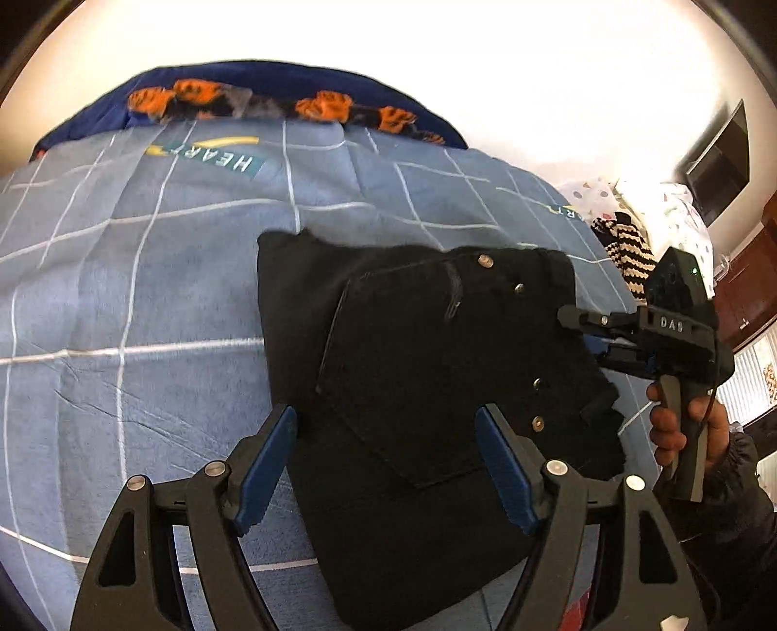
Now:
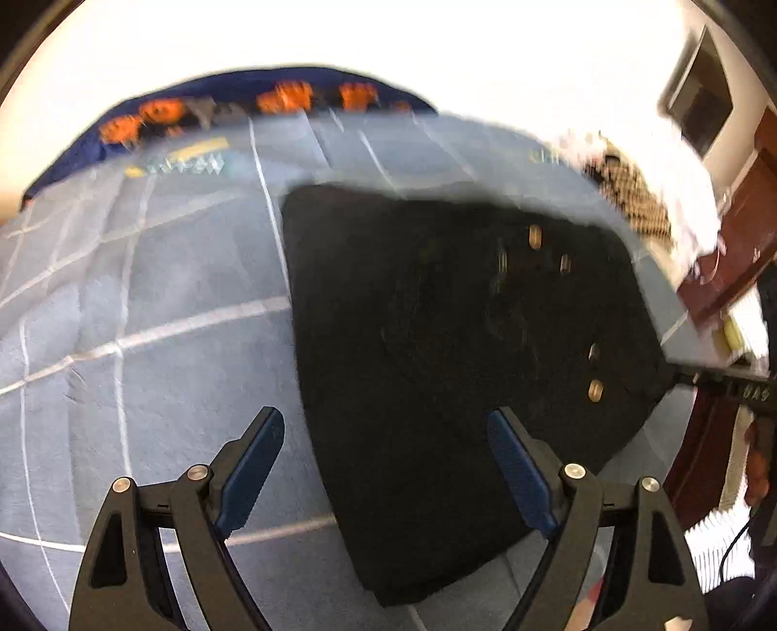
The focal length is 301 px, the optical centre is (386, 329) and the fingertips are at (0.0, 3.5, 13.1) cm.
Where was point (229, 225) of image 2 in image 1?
[250, 234]
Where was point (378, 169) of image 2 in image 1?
[407, 201]
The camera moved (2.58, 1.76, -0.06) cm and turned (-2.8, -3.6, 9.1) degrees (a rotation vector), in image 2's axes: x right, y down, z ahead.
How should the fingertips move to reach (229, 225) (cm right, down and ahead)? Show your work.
Same point in image 1: (250, 234)
Lens distortion: too large to triangulate
Depth ≈ 20.3 cm
Right of the camera ≈ -12.3 cm
Down from the camera ≈ -8.2 cm
From the fingertips = (right, down, depth) - fingertips = (-12.3, -8.2, 20.3) - (0.0, 3.5, 13.1) = (-12.3, -11.7, 7.2) cm
Between the fingers? no
